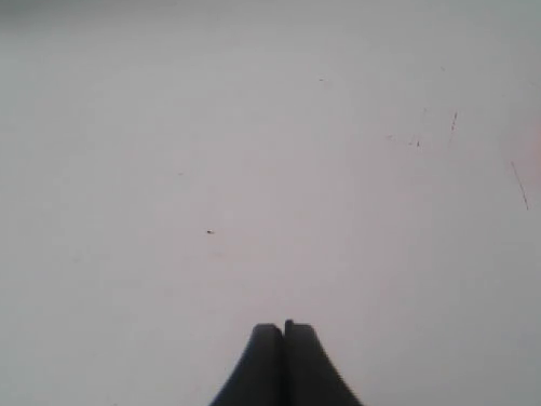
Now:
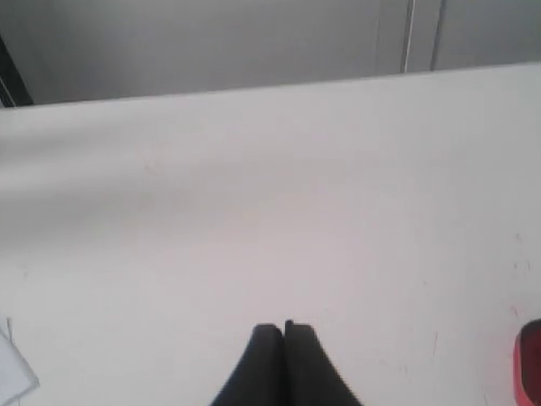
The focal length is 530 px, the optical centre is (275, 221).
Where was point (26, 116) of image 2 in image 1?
out of view
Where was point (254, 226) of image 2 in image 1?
[242, 20]
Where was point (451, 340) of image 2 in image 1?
[475, 119]
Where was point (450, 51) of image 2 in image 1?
out of view
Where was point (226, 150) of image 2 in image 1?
out of view
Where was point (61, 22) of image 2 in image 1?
out of view
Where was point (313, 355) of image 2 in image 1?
on the gripper
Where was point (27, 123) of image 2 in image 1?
out of view
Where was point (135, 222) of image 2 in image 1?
[101, 14]
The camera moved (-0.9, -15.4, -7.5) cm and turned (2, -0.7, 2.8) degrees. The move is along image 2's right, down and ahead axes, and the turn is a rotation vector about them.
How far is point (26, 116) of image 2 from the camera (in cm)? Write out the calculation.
In image 1: out of view, so can't triangulate
Depth by eye ~ 68.1 cm
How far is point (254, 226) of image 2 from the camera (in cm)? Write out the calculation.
In image 1: (242, 20)
Lens distortion: small
Corrected for the turn = (242, 20) rotated by (-2, 0.7, -2.8) degrees = (240, 43)
Parallax in y = 43 - 226 = -183 px
Pixels from centre = 43 - 221 = -178 px
Depth = (focal length * move down - pixels from centre * move ahead) / parallax = (530 * (-15.4) - (-178) * (-7.5)) / (-183) = (-8162 - 1335) / (-183) = -9497 / (-183) = 51.9 cm
